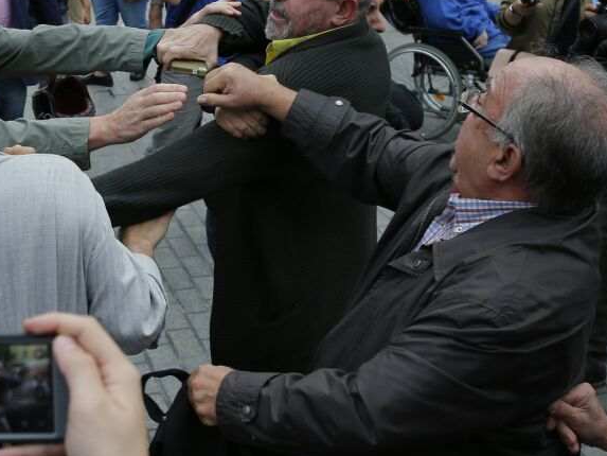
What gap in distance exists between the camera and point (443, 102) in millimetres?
7873

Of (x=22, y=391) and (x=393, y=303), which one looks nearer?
(x=22, y=391)

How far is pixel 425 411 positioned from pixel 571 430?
1.57ft

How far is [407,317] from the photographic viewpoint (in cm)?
216

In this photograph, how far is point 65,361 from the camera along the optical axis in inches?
48.0

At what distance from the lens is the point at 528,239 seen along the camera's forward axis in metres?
2.12

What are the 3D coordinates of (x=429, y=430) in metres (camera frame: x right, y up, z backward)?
(0.25, -0.41, -2.00)

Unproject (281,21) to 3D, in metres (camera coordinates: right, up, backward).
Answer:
(-0.07, 0.61, -2.92)

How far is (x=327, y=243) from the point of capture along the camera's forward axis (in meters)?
2.98

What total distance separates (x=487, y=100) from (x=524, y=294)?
0.48 meters

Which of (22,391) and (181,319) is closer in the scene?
(22,391)

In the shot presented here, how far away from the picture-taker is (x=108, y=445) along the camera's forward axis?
114 centimetres

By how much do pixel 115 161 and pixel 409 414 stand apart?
5.07 m

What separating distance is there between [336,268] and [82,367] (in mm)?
1835

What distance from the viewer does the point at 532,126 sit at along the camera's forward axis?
7.04 ft

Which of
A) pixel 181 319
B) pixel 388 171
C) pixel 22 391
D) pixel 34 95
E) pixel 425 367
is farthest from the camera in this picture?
pixel 181 319

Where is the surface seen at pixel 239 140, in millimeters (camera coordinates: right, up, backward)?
(-176, 238, -2678)

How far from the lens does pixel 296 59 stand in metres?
2.79

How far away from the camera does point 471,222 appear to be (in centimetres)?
226

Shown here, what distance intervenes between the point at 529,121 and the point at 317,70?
82 centimetres

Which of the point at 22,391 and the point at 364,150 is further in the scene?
the point at 364,150

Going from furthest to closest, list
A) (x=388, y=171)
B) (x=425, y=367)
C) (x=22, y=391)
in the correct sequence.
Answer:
(x=388, y=171) → (x=425, y=367) → (x=22, y=391)

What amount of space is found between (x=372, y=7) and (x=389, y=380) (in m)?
1.45
